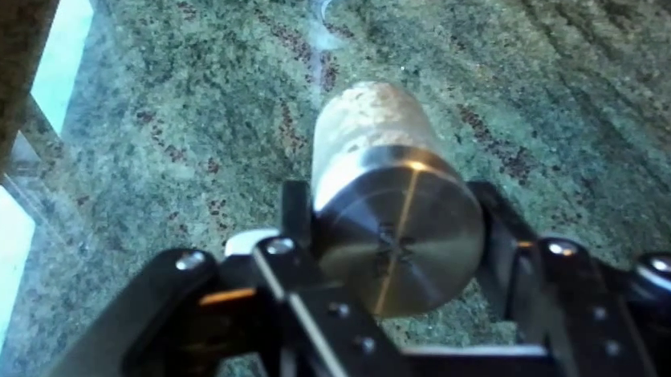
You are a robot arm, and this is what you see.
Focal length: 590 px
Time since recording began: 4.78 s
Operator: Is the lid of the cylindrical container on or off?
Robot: The lid is on the container.
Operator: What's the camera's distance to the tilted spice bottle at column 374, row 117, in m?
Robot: 0.17 metres
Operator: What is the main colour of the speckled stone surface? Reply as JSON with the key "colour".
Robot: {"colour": "green"}
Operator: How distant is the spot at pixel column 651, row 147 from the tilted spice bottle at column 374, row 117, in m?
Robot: 0.25 metres
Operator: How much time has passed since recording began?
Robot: 4.78 seconds
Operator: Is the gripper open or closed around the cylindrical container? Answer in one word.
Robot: Closed
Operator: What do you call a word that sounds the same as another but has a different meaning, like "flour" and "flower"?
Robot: It is called a homophone.
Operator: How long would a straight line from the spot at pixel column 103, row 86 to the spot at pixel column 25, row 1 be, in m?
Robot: 0.11 metres
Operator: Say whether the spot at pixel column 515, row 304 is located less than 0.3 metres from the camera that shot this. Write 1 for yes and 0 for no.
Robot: 1
